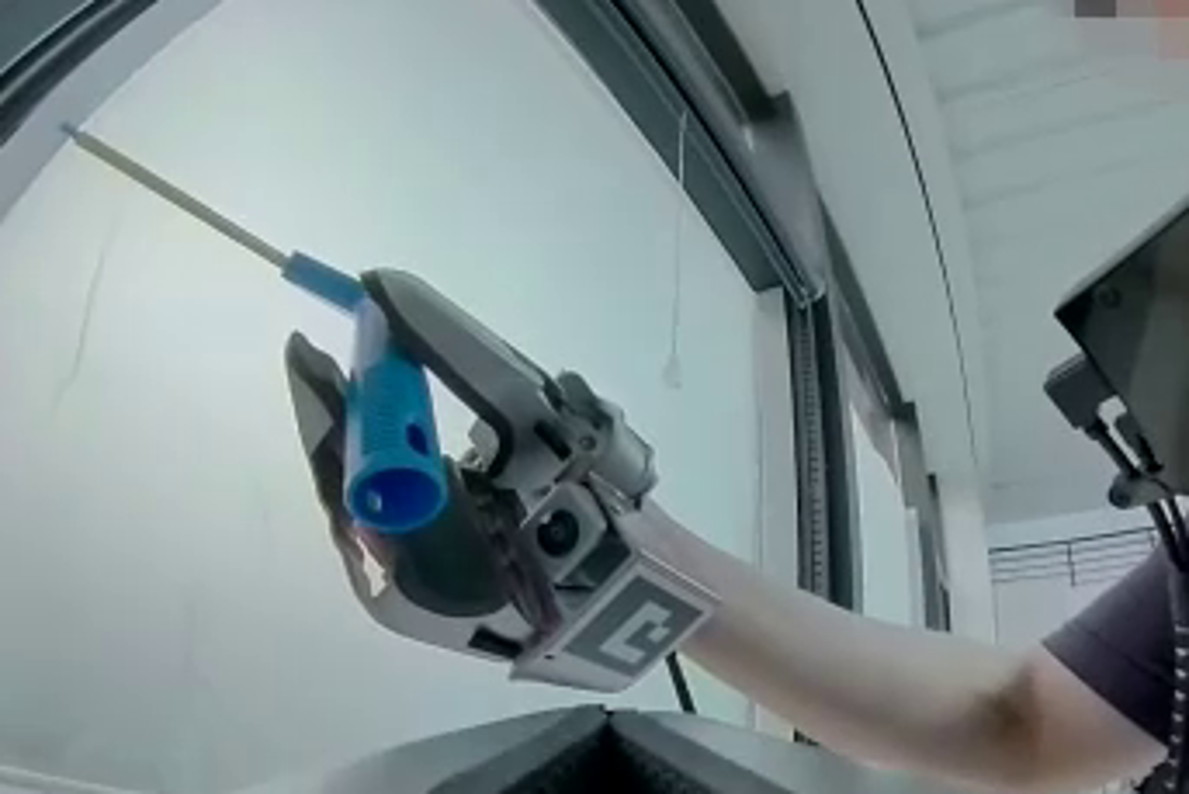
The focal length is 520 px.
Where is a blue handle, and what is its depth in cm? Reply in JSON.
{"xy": [396, 473], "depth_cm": 15.7}
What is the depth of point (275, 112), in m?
0.26
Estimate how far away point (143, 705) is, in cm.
17.2
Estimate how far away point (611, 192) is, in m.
0.57
